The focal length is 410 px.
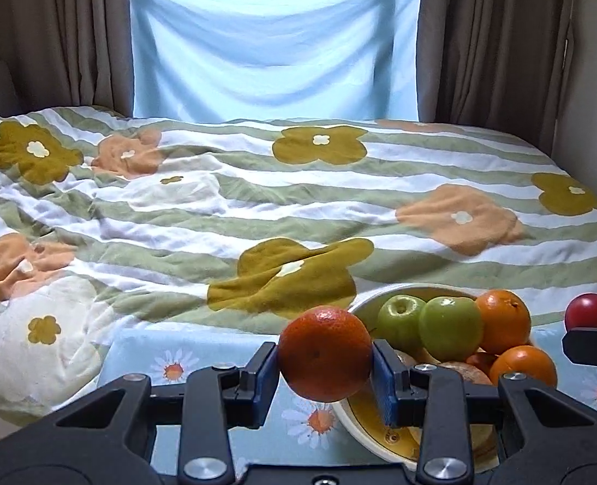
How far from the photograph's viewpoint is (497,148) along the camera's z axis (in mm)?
1158

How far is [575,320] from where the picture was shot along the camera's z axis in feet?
0.543

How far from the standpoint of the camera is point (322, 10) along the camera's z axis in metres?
1.330

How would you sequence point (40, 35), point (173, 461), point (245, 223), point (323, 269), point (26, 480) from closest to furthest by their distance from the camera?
point (26, 480), point (173, 461), point (323, 269), point (245, 223), point (40, 35)

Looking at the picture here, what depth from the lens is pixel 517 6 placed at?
1.101 metres

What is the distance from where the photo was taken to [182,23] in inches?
53.29

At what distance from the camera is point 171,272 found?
29.93 inches

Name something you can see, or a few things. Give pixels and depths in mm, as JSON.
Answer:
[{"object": "orange", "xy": [502, 321], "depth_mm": 306}, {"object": "bowl", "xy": [366, 419], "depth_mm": 305}, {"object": "pale blue sheet", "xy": [272, 45], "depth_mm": 1412}, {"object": "striped floral duvet", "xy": [278, 203], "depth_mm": 932}]

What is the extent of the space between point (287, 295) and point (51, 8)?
136.7 cm

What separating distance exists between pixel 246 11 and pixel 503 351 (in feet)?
4.754

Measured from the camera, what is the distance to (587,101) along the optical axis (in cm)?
105.6

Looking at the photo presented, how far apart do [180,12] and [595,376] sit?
1.618 meters

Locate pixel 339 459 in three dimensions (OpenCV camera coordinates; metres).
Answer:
(0.030, 0.170, 0.287)

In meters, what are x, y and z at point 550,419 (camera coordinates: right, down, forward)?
(0.060, 0.043, 0.077)

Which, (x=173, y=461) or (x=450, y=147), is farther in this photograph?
(x=450, y=147)

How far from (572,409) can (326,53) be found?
155.5cm

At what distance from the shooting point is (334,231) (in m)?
0.837

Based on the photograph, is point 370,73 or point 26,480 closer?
point 26,480
